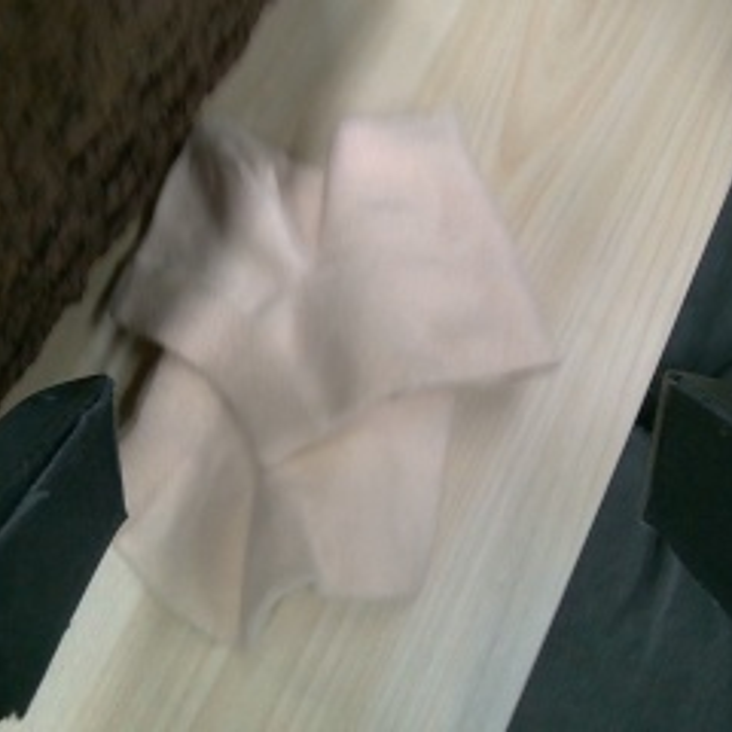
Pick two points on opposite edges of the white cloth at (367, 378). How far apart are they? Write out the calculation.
Actual size ≈ 9.9 cm
Endpoints: (154, 381), (505, 377)
Size in the image = √((505 − 154)² + (381 − 377)²) = 351 px
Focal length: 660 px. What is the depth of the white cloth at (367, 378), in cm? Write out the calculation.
Depth = focal length × actual size / size in the image = 660 × 9.9 / 351 = 18.6 cm
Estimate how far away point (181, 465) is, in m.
0.18
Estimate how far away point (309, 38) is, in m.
0.20
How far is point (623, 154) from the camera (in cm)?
21.4
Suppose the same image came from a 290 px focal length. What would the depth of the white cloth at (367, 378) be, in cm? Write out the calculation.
Depth = focal length × actual size / size in the image = 290 × 9.9 / 351 = 8.2 cm
